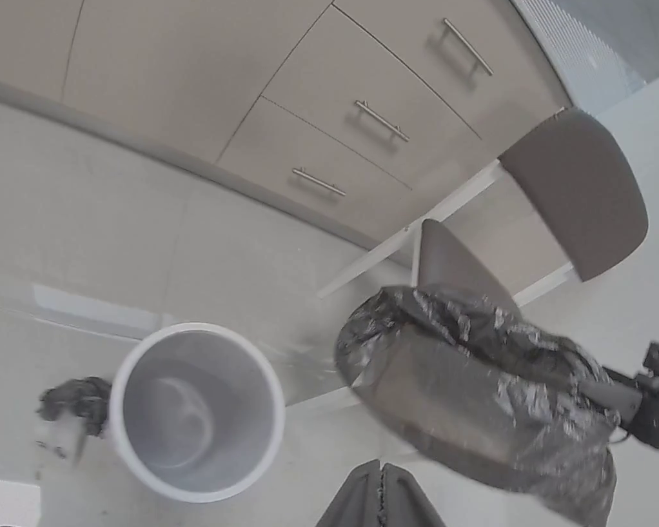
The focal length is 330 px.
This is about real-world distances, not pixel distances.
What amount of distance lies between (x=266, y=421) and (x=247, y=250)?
501 millimetres

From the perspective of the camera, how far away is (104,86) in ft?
1.867

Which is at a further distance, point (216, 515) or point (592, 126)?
point (216, 515)

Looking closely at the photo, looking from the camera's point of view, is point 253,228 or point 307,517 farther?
point 253,228

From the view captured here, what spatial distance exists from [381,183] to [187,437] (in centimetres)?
72.5

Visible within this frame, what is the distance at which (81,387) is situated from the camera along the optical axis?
0.401m

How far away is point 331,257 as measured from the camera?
105.8cm

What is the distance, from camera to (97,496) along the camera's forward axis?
42.0cm

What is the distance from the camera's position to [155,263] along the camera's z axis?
0.695 meters

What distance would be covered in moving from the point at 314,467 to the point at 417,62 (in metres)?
0.880

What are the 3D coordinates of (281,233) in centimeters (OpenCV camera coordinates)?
(-13.9, -8.7, 97.1)

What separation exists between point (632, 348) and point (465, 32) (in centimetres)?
112.8

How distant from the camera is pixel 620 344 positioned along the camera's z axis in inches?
34.85

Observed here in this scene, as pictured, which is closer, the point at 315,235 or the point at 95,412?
the point at 95,412

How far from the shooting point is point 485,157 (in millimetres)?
760

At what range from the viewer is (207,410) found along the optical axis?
601 mm

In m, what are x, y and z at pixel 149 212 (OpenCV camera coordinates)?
(-0.418, -0.123, 0.739)

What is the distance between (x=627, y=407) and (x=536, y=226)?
3.046ft

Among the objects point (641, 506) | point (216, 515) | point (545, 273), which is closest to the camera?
point (216, 515)

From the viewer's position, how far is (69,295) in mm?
553

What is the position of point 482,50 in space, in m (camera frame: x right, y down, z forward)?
(0.273, -0.408, 0.532)

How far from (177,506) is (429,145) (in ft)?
2.981

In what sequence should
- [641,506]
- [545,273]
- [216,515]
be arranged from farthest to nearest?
[545,273] > [641,506] > [216,515]
